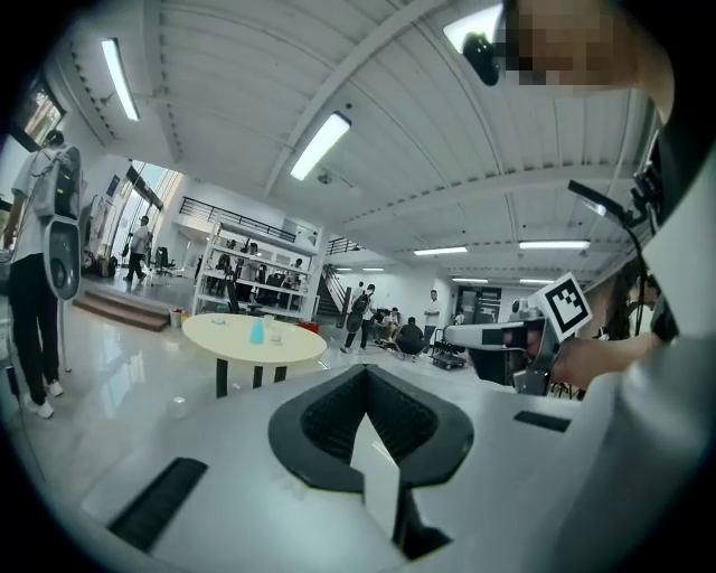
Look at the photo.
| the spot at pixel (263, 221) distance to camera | 22.6 feet |
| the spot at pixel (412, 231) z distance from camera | 11.7 feet |
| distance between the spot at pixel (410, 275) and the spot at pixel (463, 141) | 15.1 feet |
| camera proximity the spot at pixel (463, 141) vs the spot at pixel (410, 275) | The spot at pixel (463, 141) |
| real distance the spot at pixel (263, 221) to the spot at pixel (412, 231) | 22.3 feet |
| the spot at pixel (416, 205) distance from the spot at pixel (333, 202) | 5.2 feet |
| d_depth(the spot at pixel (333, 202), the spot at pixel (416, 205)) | 2.2 feet |
